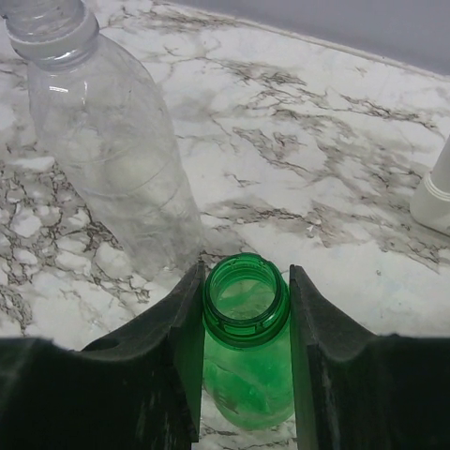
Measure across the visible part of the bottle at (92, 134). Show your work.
Actual span ≈ 5.8 cm
Endpoints: (46, 148), (167, 112)
Span in the image = √((167 − 46)² + (148 − 112)²) = 126 px
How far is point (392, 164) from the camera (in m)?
0.34
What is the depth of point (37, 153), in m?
0.36
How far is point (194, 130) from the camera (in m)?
0.37
